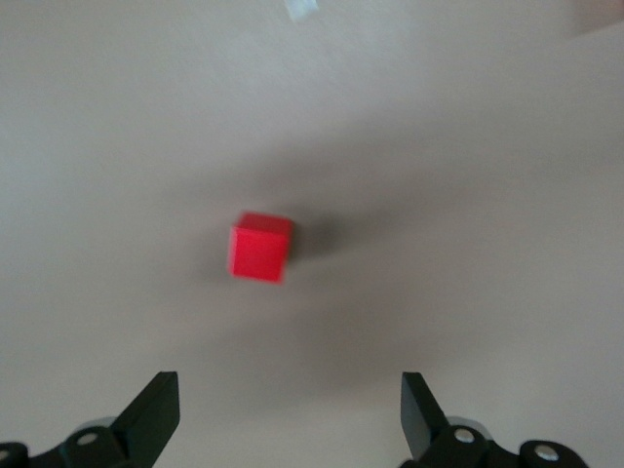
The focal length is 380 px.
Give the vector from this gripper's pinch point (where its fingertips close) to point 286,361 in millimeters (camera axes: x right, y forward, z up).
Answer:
(-23, 276, -81)

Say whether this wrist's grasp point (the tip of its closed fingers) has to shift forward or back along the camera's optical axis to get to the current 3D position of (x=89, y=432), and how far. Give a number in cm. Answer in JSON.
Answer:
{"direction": "back", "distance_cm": 5.9}

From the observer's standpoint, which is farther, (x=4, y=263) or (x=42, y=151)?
(x=4, y=263)

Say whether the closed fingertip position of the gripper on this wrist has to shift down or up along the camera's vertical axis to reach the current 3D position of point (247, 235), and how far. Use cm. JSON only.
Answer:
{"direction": "up", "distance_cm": 6.5}

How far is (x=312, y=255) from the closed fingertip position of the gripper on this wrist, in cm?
23.4

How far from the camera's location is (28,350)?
17.00 inches

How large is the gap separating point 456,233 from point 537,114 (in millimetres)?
132

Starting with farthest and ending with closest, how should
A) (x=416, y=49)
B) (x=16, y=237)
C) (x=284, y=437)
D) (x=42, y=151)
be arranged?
(x=284, y=437), (x=16, y=237), (x=42, y=151), (x=416, y=49)

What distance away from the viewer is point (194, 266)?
15.64 inches

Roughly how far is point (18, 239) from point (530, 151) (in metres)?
0.52

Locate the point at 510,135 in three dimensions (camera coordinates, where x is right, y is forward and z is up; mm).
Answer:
(184, 353, 97)

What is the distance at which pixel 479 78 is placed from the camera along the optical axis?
0.34 metres

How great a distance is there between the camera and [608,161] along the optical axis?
363 millimetres

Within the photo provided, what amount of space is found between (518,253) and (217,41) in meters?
0.36

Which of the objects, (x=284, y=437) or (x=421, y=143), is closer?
(x=421, y=143)

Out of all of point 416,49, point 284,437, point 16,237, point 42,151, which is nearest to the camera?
point 416,49

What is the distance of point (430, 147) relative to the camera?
35.6cm

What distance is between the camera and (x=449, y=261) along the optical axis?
398 mm

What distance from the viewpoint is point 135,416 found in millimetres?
115

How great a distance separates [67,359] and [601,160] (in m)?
0.61

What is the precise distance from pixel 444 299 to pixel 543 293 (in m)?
0.11

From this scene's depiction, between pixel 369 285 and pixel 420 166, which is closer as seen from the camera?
pixel 420 166

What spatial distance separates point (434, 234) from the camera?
0.39 meters

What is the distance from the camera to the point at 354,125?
348 millimetres

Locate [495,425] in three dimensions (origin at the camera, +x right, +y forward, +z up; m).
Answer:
(0.231, 0.480, -0.240)

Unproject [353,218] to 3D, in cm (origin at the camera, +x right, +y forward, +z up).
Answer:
(3.8, 38.0, 1.9)

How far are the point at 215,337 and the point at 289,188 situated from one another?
19.3 centimetres
